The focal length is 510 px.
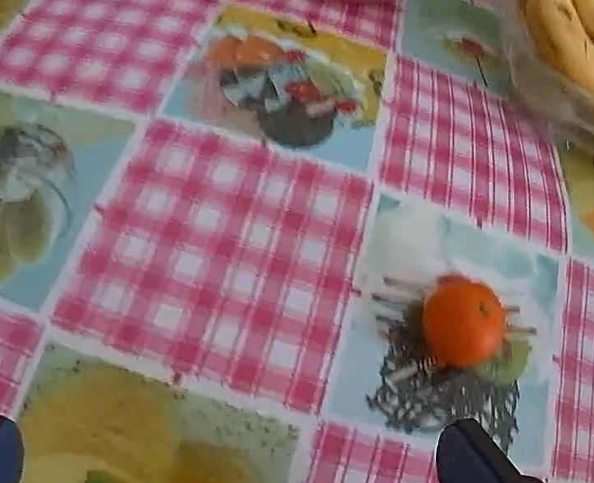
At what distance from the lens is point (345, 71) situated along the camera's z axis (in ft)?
0.991

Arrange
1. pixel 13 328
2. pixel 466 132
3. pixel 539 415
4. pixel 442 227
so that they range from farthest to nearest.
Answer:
pixel 466 132 > pixel 442 227 > pixel 539 415 > pixel 13 328

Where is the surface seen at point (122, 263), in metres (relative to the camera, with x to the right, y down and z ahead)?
(-0.078, 0.009, 0.217)

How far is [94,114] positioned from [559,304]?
0.276 m

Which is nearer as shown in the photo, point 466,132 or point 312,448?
point 312,448

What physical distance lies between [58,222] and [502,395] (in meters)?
0.229

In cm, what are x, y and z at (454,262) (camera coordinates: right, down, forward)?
(8.1, 1.0, 25.1)

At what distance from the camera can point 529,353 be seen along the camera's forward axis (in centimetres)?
23.7

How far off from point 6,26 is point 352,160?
0.242 m

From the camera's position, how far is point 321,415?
20.3 centimetres

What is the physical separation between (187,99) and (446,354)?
186 mm

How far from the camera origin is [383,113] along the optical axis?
0.289m

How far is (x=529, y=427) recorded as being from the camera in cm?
21.8

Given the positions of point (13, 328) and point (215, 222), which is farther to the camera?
point (215, 222)

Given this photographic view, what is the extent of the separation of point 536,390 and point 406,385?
0.245 ft

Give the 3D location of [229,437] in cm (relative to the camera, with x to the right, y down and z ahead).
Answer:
(-2.6, 7.8, 19.1)

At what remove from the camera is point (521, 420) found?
21.9cm

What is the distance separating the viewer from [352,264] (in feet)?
0.788

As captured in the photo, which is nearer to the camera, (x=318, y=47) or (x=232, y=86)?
(x=232, y=86)

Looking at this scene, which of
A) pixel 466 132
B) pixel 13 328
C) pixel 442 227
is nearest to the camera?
pixel 13 328

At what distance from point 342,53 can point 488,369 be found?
0.208 meters

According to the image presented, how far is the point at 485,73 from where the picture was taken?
34.4 centimetres

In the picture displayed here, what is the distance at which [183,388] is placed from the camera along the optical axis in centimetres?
19.6
